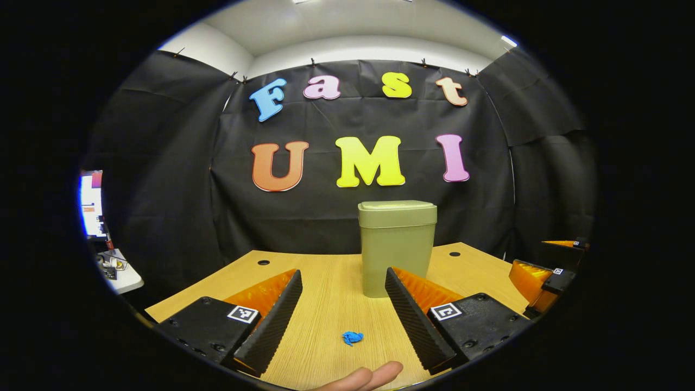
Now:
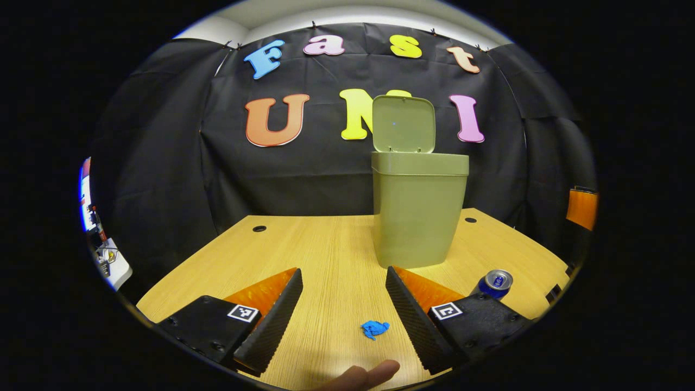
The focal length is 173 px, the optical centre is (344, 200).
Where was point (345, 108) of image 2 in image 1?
[340, 157]
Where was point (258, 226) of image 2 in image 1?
[262, 260]
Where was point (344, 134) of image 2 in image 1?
[339, 183]
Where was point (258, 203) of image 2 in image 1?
[262, 241]
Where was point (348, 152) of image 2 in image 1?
[342, 198]
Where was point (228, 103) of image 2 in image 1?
[236, 144]
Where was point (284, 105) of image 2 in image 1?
[286, 151]
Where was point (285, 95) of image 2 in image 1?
[287, 142]
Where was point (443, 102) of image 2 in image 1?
[430, 144]
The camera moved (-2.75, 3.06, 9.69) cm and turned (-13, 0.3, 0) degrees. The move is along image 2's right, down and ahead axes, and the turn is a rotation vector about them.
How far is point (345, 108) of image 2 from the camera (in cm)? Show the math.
Same point in image 1: (340, 157)
Lens distortion: too large to triangulate
Depth by eye ≈ 64.7 cm
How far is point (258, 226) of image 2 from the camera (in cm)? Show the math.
Same point in image 1: (262, 260)
Lens distortion: too large to triangulate
Depth by eye ≈ 59.8 cm
